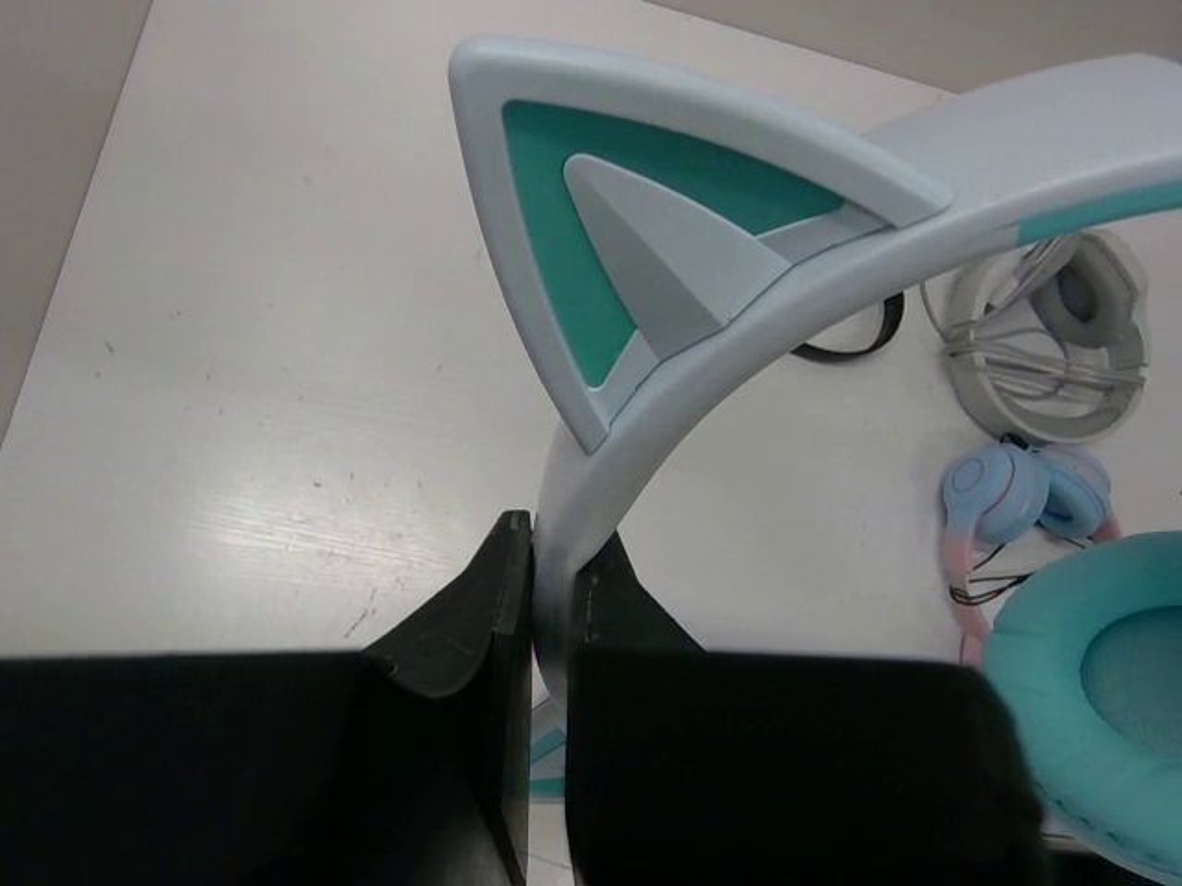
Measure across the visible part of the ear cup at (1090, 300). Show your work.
Real size ~ 8.8 cm
Edges: (1058, 339), (1119, 268)
Size in the image = sqrt((1119 - 1058)**2 + (339 - 268)**2) = 94 px
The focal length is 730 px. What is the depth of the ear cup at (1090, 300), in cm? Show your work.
Depth = focal length * real size / size in the image = 730 * 8.8 / 94 = 68.3 cm
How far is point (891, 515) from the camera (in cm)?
65.0
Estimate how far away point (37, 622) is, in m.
0.49
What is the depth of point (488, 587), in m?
0.10
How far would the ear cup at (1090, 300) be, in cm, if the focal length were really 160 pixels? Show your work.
Depth = focal length * real size / size in the image = 160 * 8.8 / 94 = 15.0 cm
